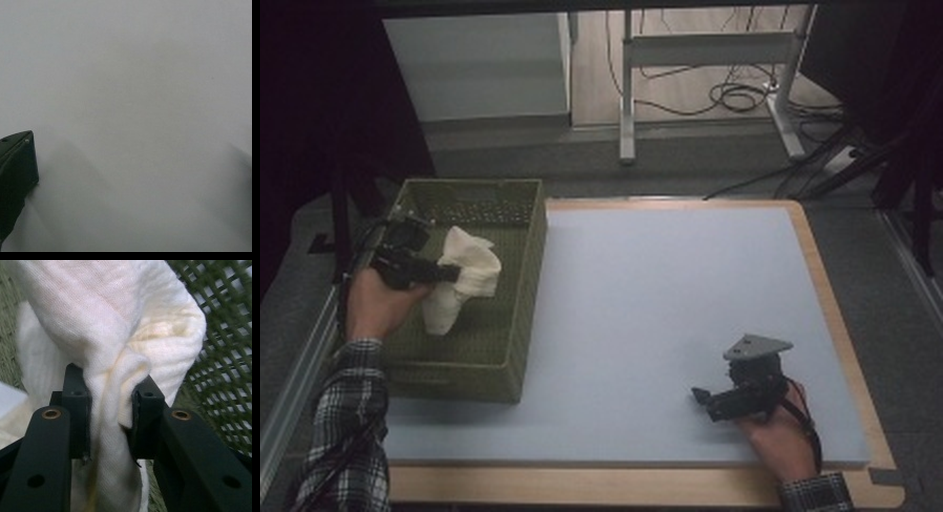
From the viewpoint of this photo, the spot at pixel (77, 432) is 84 millimetres away.
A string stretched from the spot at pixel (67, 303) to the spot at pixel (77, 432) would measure 50 millimetres.
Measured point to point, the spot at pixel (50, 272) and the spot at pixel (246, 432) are 192 millimetres apart.
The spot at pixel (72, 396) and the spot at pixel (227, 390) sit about 155 millimetres from each other.
